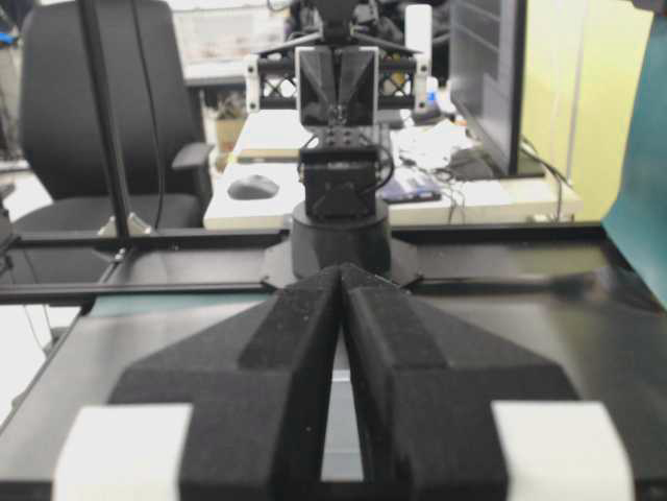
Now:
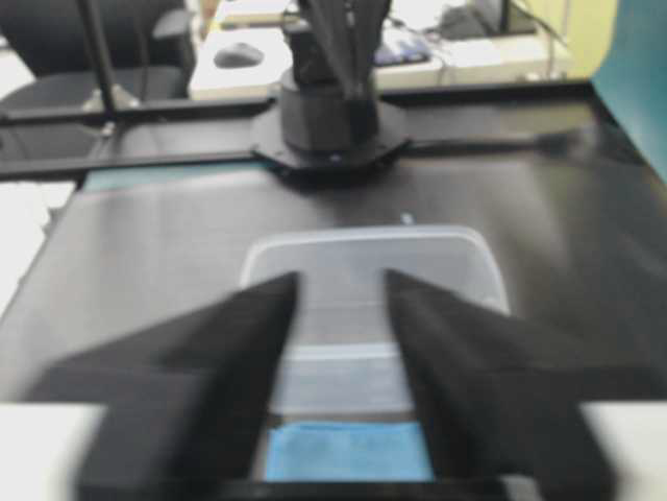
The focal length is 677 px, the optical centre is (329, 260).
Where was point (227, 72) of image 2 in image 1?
[242, 203]
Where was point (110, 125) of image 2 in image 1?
[123, 251]
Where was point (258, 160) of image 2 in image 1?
[268, 291]
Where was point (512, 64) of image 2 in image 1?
[520, 205]
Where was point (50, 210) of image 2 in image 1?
[53, 333]
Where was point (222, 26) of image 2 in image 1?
[239, 159]
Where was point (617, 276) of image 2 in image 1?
[642, 428]
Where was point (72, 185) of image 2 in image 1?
[78, 309]
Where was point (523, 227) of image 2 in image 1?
hidden
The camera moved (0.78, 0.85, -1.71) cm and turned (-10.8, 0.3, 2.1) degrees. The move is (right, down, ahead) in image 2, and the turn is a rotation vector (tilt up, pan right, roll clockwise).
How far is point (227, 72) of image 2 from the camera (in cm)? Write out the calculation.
Same point in image 1: (242, 203)
Lens distortion: small
Without the rotation = (242, 203) rotated by (10.8, -0.3, -2.1) degrees = (231, 74)
Shift in x = 231 − 227 = 4 px, too small to triangulate
Depth ≈ 113.5 cm
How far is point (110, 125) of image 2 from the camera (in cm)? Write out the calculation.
Same point in image 1: (123, 251)
Lens distortion: small
Without the rotation = (123, 251) rotated by (10.8, -0.3, -2.1) degrees = (112, 129)
Shift in y = 129 − 125 = 4 px, too small to triangulate
Depth ≈ 88.3 cm
